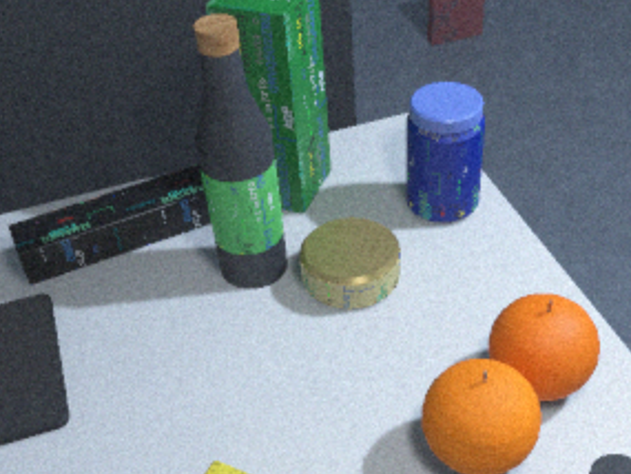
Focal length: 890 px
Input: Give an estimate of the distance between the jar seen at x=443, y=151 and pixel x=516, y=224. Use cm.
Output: 11cm
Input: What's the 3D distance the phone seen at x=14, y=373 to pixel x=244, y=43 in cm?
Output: 32cm
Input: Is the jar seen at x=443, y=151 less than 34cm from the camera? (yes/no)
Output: No
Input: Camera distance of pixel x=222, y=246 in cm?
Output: 75cm
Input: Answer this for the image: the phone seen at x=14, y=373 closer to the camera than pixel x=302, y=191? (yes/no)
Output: Yes
